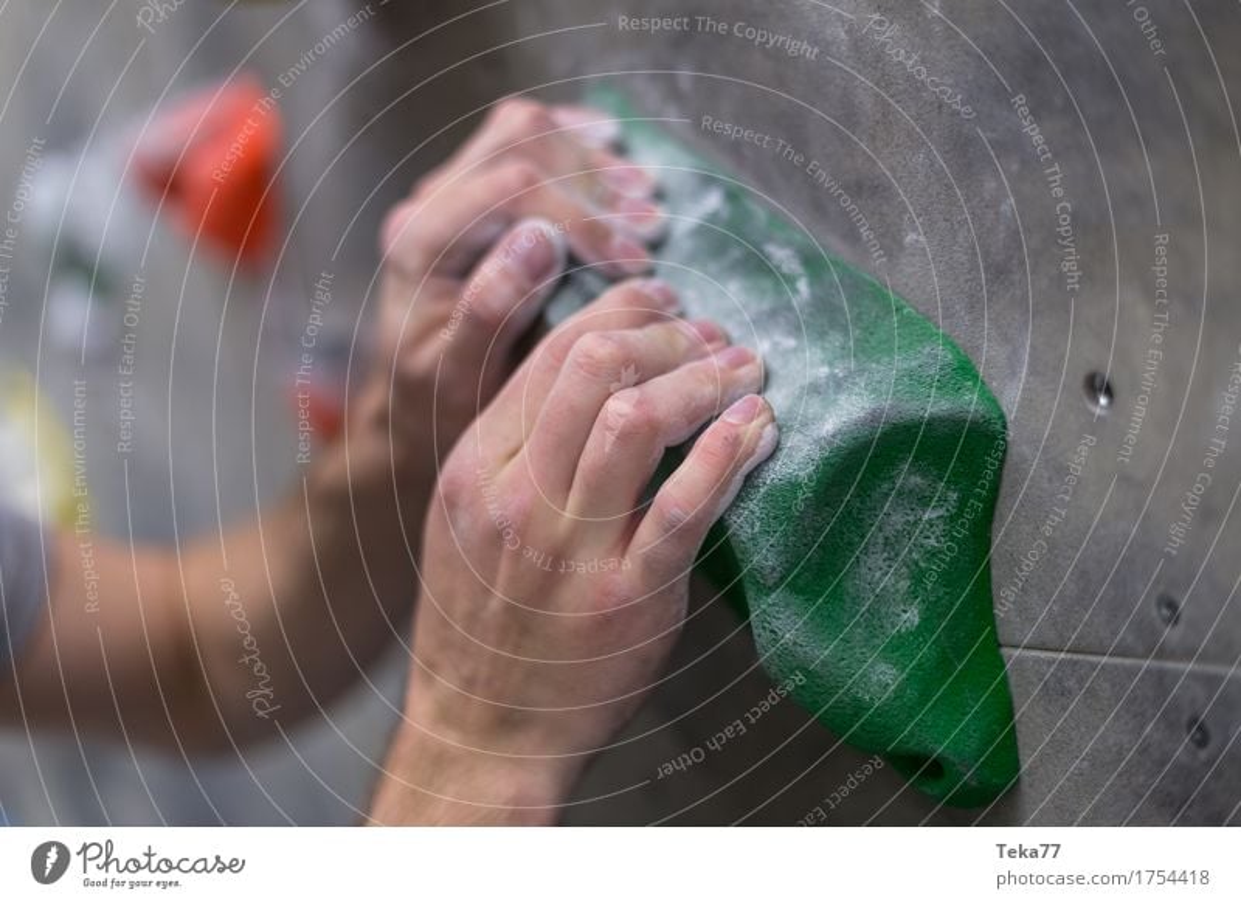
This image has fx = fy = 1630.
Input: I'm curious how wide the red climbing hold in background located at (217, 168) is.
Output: ~11.0 centimetres
